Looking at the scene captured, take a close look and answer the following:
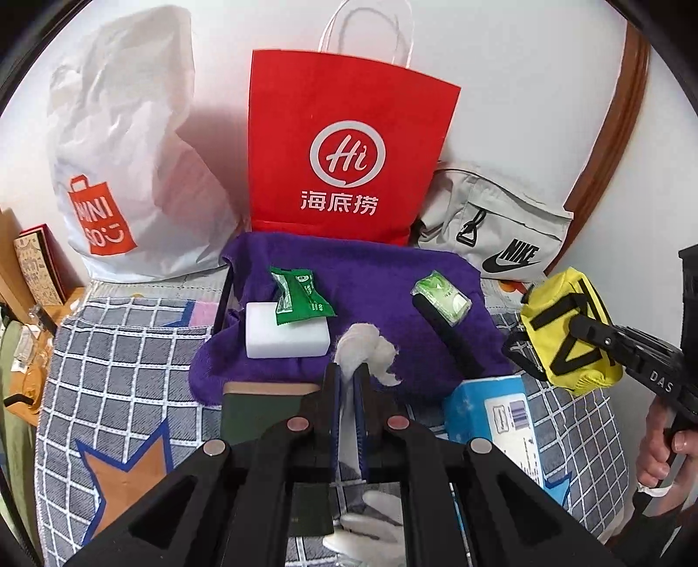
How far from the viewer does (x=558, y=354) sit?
0.17m

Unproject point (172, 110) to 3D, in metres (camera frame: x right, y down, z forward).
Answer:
(-0.150, -0.167, 0.150)

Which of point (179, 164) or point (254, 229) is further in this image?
point (254, 229)

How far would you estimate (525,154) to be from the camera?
0.39 metres

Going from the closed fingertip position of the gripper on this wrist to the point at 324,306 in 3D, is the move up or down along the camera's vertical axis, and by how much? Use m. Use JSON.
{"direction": "up", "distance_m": 0.032}

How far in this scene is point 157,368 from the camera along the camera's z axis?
9.04 inches

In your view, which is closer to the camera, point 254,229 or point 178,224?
point 178,224

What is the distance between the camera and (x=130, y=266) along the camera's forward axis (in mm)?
246

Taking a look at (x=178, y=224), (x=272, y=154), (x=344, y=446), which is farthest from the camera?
(x=272, y=154)

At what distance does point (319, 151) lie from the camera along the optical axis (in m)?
0.26

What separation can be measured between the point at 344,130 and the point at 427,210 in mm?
188

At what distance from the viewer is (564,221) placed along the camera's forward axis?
38.4cm

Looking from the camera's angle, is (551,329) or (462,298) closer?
(551,329)

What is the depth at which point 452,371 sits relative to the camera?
0.29m

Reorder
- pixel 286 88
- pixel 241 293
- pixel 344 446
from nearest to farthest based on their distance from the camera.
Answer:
pixel 344 446
pixel 286 88
pixel 241 293

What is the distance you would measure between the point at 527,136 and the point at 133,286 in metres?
0.71

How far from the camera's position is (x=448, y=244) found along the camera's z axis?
1.271 feet

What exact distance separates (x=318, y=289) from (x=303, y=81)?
244 mm

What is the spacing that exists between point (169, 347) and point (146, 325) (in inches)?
1.90

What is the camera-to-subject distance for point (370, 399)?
9.4cm

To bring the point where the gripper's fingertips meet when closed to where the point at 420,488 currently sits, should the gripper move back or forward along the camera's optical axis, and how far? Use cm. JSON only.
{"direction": "back", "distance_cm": 7.9}

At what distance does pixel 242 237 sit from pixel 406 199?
21.9cm

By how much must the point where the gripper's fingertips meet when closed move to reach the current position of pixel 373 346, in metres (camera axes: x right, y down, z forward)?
(0.015, -0.012, 0.009)

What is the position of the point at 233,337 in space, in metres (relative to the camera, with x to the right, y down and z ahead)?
(-0.109, 0.033, 0.246)

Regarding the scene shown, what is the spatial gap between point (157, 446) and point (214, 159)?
38.7 centimetres

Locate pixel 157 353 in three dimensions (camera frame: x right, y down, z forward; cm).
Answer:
(-20.7, 5.6, 24.1)

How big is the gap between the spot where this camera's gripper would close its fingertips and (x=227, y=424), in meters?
0.11
